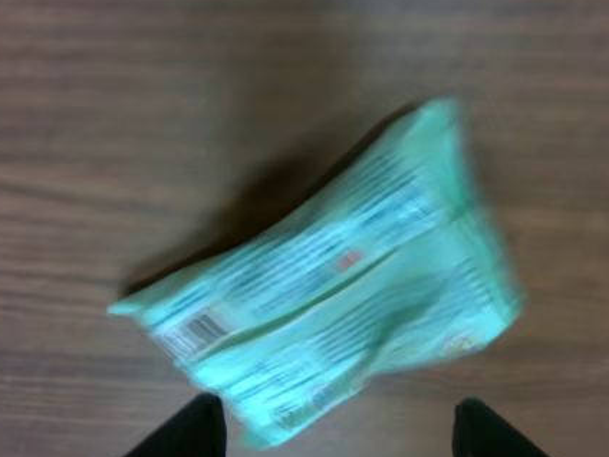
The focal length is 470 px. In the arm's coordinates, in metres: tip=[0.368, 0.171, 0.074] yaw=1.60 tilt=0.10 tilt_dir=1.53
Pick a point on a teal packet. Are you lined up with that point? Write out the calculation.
Teal packet: at (368, 292)
Where the gripper would land: (324, 273)
Gap right in the picture ~ 0.015 m
Gap up in the picture ~ -0.008 m
Picture right, in the arm's axes = (cos(yaw), sin(yaw)) = (cos(1.60), sin(1.60)) = (-0.029, 1.000)
Picture up, in the arm's axes = (-sin(yaw), cos(yaw)) = (-1.000, -0.029)
Move = gap right * picture right + gap up * picture up = 0.015 * (-0.029, 1.000) + (-0.008) * (-1.000, -0.029) = (0.008, 0.015) m
Target = tip + move = (0.368, 0.171) + (0.008, 0.015) = (0.376, 0.186) m
Length of the move = sqrt(0.008**2 + 0.015**2) = 0.017 m
Lined up (within 0.02 m)? 0.017 < 0.02, so yes
